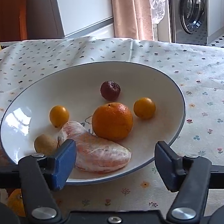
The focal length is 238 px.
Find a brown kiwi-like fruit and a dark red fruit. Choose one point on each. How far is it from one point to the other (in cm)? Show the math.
Brown kiwi-like fruit: pixel (45, 144), depth: about 22.5 cm
Dark red fruit: pixel (110, 90), depth: about 30.4 cm
Offset across the image: about 8.2 cm
Depth offset = 30.4 - 22.5 = 7.9 cm
Total distance = sqrt(offset across the image^2 + depth offset^2) = sqrt(8.2^2 + 7.9^2) = 11.4 cm
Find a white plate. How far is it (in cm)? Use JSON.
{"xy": [165, 81], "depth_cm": 28.1}
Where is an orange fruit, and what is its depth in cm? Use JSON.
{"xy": [16, 202], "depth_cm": 15.8}
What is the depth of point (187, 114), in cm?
27.8
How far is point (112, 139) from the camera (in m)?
0.239
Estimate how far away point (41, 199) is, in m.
0.062
